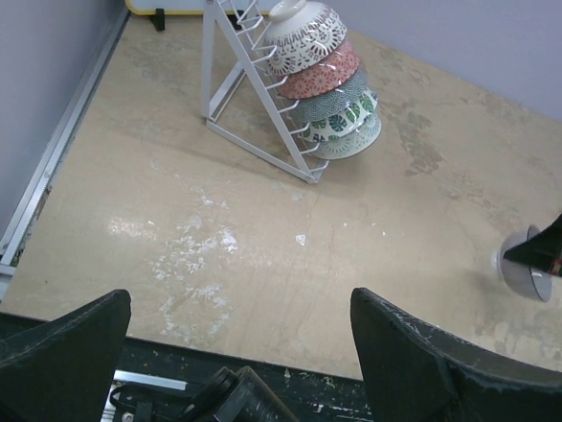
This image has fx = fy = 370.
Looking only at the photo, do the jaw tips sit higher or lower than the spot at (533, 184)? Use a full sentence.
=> In the photo, the jaw tips appear lower than the spot at (533, 184).
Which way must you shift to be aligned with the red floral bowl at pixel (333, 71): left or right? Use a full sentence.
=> Relative to my fingers, the red floral bowl at pixel (333, 71) is on my right.
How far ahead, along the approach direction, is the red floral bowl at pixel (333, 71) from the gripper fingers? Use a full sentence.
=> To be level with the red floral bowl at pixel (333, 71), the gripper must still advance 0.376 m.
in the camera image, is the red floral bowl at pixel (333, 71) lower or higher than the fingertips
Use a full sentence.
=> In the camera image, the red floral bowl at pixel (333, 71) appears higher than the fingertips.
